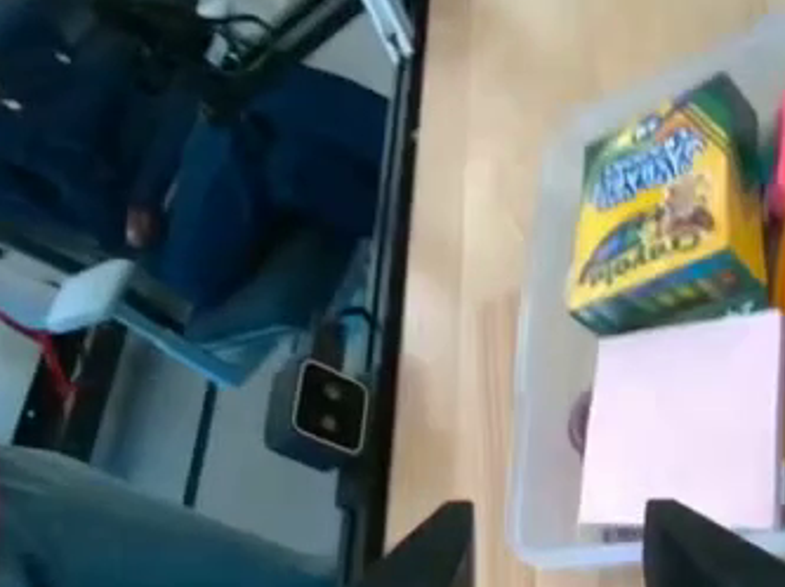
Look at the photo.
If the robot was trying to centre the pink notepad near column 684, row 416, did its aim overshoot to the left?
yes
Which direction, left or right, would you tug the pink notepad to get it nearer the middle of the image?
left
